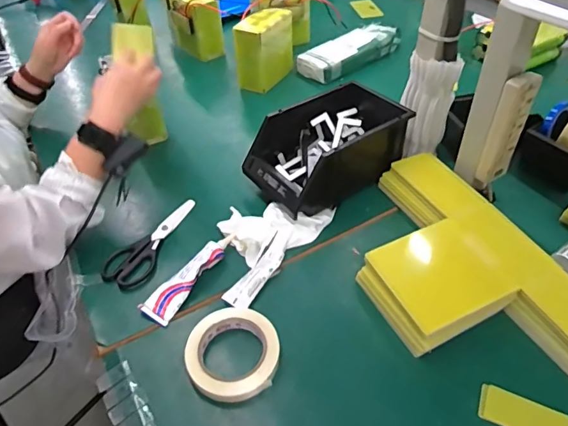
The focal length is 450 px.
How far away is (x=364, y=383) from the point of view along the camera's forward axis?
0.546m

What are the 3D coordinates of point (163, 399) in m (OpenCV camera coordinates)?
(-0.140, 0.217, 0.524)

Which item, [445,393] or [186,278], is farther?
[186,278]

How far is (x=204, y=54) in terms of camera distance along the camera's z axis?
3.816ft

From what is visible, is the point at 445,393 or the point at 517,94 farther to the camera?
the point at 517,94

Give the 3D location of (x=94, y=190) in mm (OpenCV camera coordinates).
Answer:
(-279, -33, 655)

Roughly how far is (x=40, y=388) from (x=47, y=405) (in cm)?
5.0

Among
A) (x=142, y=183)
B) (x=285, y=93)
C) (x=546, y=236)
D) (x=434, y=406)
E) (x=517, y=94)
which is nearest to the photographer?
(x=434, y=406)

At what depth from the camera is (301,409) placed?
1.726ft

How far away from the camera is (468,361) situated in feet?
1.804

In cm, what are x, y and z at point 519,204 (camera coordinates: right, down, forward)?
(38.5, -1.4, 73.4)

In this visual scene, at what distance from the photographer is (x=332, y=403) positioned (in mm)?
531

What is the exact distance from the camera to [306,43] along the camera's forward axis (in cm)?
119.4

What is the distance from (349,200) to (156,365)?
1.284 ft

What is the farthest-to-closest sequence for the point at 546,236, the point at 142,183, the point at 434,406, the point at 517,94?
the point at 142,183
the point at 546,236
the point at 517,94
the point at 434,406

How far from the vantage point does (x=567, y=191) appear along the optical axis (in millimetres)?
737

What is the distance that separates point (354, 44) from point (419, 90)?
1.352 ft

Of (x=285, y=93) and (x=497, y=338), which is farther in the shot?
(x=285, y=93)

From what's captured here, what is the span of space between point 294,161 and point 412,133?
0.209 metres

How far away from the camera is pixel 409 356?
0.562m

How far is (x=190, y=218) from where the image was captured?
737 mm

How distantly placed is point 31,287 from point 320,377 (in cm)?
53.6

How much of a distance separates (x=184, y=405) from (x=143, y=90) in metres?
0.476
